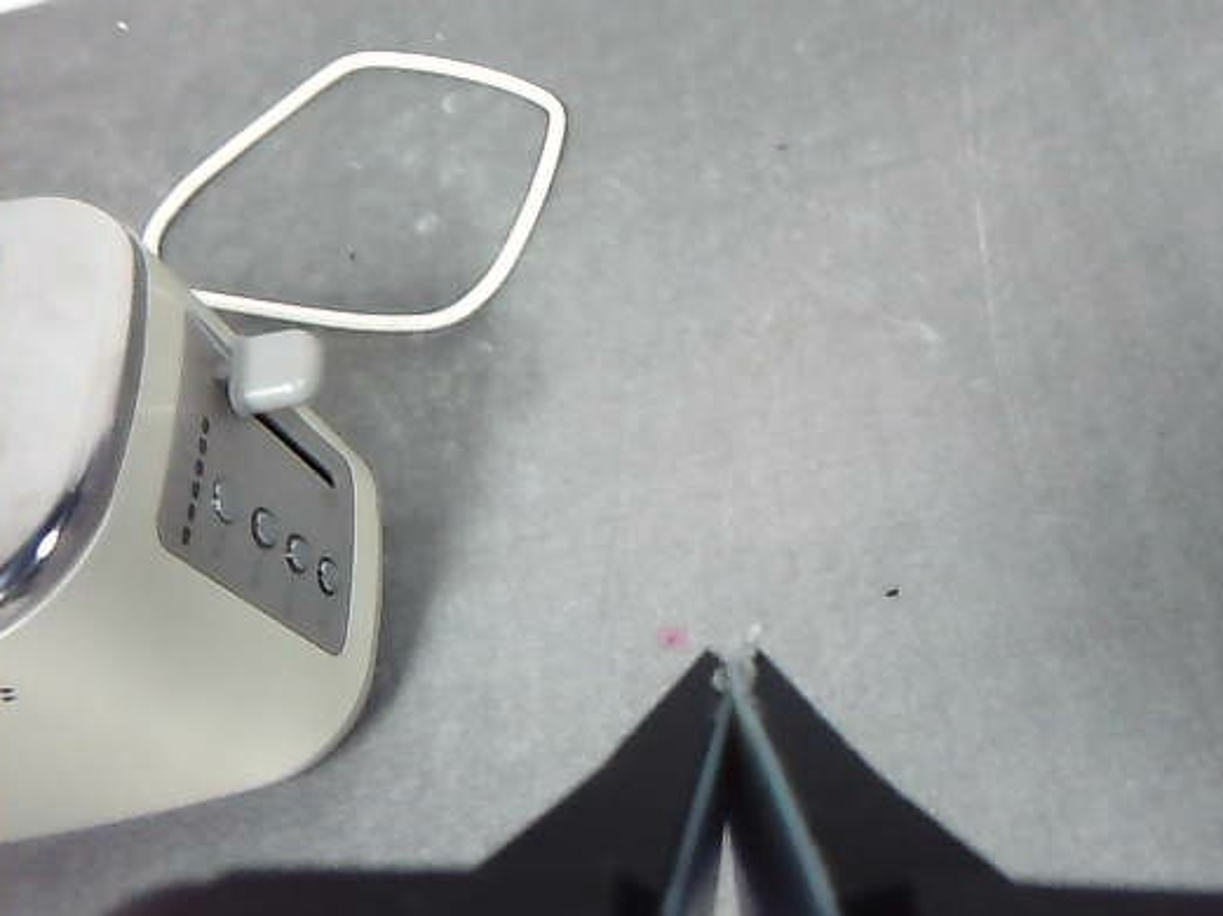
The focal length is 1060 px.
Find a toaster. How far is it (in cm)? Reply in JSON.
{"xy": [181, 534], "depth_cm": 30.3}
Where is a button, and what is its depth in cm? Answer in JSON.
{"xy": [266, 527], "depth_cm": 34.5}
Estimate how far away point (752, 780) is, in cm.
10.6
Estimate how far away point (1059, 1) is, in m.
0.54
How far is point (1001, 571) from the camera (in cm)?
40.8
